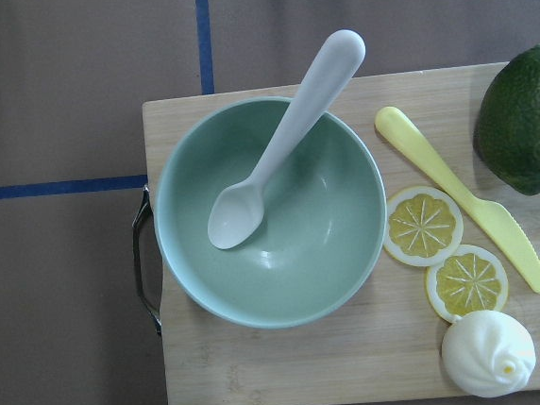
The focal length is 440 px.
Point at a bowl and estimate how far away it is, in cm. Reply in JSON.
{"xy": [312, 252], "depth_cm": 29.2}
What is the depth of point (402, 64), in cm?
33.6
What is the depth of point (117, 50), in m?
0.352
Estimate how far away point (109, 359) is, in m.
0.348
